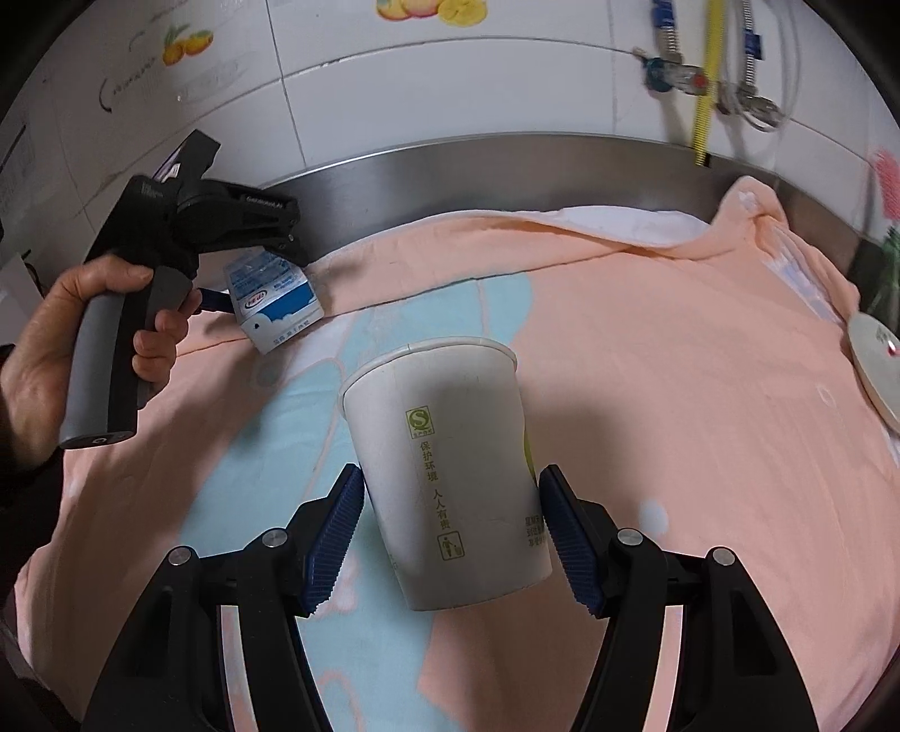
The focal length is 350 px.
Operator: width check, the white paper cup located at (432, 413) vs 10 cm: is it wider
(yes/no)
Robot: no
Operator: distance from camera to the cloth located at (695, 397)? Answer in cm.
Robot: 18.7 cm
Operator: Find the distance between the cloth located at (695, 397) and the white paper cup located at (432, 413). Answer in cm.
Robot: 19.1 cm
